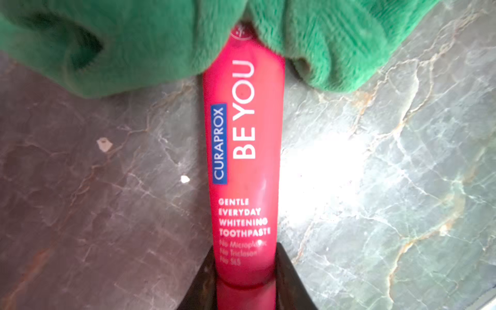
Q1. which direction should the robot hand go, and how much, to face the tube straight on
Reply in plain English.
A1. Adjust 0 cm left and 5 cm up.

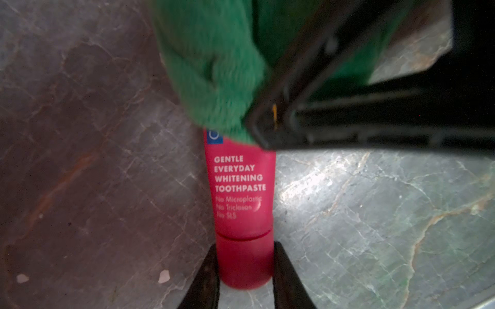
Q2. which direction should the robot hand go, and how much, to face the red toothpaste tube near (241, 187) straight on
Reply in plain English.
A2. Adjust 0 cm left and 4 cm up.

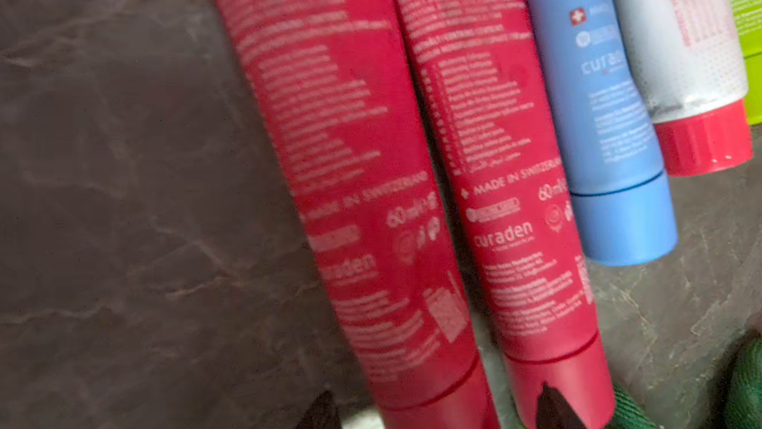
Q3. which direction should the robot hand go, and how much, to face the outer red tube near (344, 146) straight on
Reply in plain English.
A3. Adjust 2 cm left and 6 cm up.

